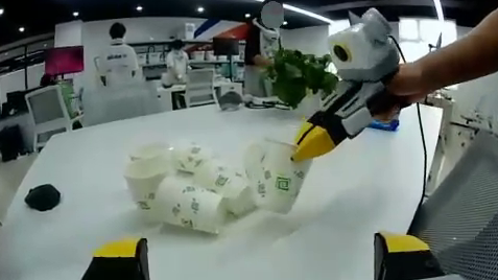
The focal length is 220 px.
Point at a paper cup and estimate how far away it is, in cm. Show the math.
Location: (214, 175)
Endpoints: (202, 163), (253, 207)
Apparent span = √((253 - 202)² + (207 - 163)²) = 67 px
Actual span ≈ 10.5 cm
Depth = focal length × actual span / apparent span = 220 × 10.5 / 67 = 34.5 cm
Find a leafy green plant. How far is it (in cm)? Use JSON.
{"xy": [298, 72], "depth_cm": 82.8}
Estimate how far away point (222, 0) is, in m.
4.79
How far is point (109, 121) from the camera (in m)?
0.94
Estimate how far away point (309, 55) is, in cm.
88.8
